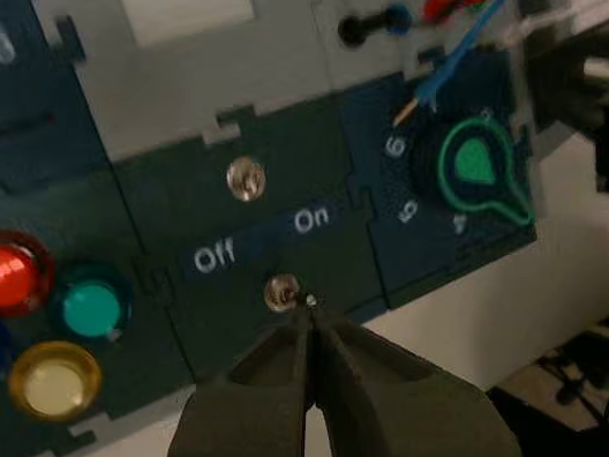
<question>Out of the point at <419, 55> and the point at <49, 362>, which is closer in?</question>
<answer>the point at <49, 362></answer>
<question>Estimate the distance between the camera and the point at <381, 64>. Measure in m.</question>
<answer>0.228 m</answer>
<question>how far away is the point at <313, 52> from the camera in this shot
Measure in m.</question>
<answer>0.215 m</answer>
